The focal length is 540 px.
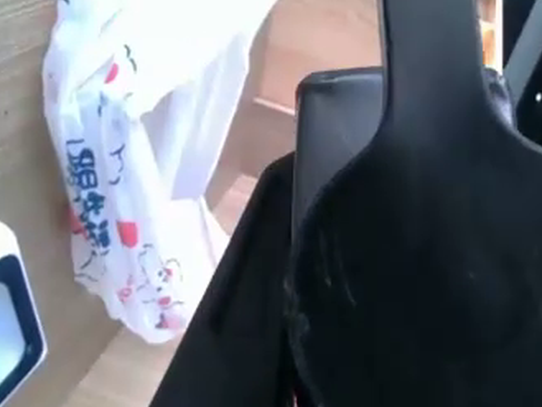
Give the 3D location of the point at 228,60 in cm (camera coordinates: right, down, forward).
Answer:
(-3.5, -12.4, 47.0)

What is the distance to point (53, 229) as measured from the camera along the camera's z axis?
1.515 feet

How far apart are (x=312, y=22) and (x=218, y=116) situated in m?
0.331

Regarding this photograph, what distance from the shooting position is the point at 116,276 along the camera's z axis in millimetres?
480

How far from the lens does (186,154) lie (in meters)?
0.548

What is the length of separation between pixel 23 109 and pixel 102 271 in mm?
179

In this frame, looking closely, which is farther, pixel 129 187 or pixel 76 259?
pixel 76 259

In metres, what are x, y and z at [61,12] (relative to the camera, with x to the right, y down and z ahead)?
(-0.129, -0.119, 0.351)

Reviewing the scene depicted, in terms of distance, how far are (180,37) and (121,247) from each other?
18.1 cm

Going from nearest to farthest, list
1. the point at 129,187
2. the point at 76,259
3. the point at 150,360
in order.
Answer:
1. the point at 129,187
2. the point at 76,259
3. the point at 150,360

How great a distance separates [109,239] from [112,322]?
8.80 inches

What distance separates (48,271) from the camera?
47.8 cm

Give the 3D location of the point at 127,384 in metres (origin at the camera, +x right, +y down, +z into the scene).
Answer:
(-0.154, 0.198, 0.610)

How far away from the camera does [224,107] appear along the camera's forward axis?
0.520 metres

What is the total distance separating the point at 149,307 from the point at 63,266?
0.269 feet

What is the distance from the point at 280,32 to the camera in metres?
0.804

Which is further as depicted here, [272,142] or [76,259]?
[272,142]

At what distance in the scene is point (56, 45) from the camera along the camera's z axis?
349 millimetres

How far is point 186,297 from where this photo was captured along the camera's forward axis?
1.622ft

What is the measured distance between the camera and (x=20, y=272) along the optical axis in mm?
330

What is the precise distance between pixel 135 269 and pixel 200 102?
158 mm

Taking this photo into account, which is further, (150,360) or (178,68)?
(150,360)

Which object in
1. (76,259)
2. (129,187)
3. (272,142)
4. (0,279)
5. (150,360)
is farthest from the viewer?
(272,142)
